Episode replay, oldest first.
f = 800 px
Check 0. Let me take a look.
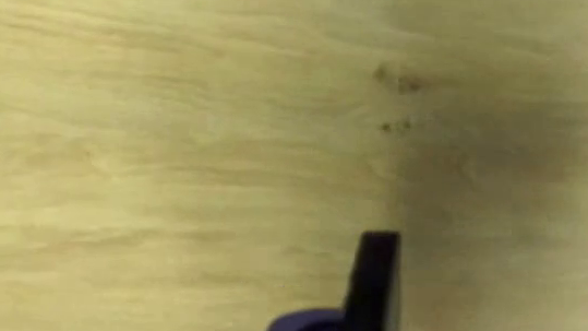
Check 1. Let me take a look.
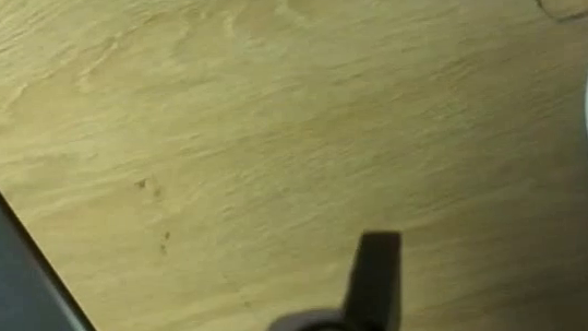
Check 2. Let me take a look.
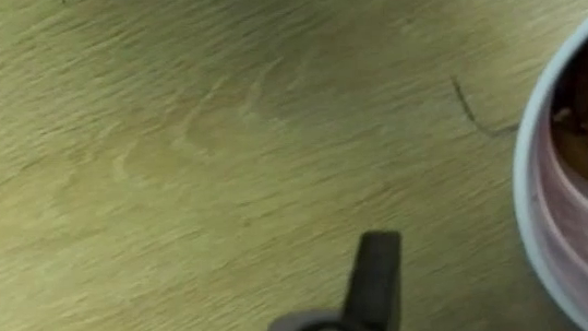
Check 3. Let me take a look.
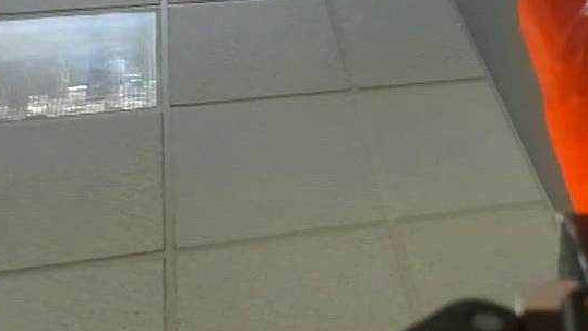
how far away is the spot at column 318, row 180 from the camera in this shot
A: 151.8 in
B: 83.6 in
B
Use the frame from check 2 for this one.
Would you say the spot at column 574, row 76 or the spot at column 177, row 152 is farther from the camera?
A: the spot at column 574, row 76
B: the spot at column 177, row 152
B
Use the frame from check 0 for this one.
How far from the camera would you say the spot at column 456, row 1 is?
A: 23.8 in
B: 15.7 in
B
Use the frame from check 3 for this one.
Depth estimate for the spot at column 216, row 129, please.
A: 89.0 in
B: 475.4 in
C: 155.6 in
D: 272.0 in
A
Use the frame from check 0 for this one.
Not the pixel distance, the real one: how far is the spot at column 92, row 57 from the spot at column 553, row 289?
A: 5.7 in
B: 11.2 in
B
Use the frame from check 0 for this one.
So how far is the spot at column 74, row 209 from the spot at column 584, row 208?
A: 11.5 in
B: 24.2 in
A
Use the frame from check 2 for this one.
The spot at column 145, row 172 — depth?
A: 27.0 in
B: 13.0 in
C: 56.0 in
B
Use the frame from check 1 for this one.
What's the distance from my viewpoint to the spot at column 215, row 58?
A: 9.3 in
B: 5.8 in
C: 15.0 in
C
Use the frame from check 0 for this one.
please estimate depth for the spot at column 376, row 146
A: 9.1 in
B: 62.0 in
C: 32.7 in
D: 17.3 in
D
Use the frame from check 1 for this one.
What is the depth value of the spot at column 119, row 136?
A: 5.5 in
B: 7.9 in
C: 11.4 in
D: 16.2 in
D
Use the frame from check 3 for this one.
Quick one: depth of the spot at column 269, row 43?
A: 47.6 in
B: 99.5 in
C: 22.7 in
B
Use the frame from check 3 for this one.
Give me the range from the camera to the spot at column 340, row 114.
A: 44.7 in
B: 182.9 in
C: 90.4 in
C
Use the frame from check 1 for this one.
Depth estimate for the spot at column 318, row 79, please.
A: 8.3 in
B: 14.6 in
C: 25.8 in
B
